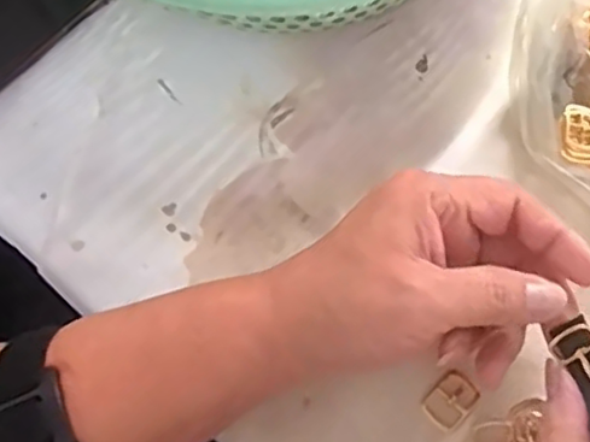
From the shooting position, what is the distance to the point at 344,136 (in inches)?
15.32

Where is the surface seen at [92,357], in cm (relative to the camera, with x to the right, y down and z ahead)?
(-7.5, 5.0, 30.7)

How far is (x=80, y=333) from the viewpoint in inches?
12.38

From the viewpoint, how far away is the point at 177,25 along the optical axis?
0.427 m

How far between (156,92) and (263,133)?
0.217ft

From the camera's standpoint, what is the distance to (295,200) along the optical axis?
1.244 ft

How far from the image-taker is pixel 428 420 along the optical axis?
13.11 inches

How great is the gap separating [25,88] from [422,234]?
26.0 centimetres

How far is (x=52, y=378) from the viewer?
0.303 metres

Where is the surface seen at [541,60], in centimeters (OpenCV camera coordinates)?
(12.0, -7.8, 34.5)

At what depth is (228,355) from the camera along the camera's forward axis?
30.8cm

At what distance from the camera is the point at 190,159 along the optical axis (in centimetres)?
39.9

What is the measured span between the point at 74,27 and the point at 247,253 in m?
0.181

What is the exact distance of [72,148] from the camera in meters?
0.408

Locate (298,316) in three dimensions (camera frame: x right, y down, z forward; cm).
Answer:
(0.3, 3.5, 29.6)
